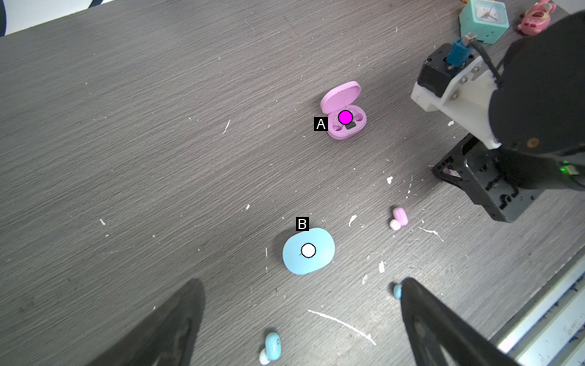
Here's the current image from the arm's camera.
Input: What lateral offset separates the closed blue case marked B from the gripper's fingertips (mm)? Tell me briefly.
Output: Should be 11 mm to the right.
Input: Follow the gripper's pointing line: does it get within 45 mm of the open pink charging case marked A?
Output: no
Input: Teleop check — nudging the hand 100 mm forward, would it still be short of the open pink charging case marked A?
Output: yes
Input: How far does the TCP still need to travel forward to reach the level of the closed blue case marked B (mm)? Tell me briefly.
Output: About 100 mm, forward only.
